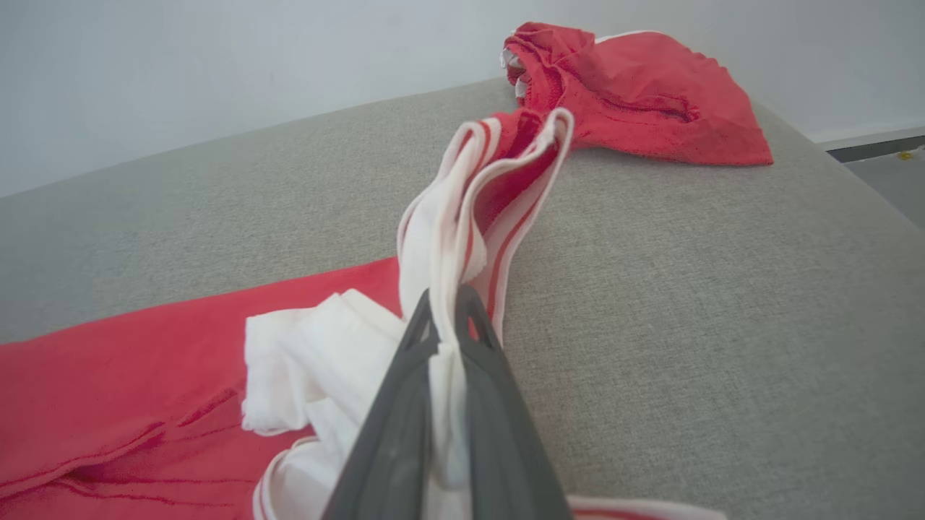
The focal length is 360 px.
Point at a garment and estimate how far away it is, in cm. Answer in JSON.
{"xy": [660, 105], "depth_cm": 21.9}
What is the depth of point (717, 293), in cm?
16.4
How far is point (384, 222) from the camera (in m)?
0.220
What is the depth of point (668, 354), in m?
0.149
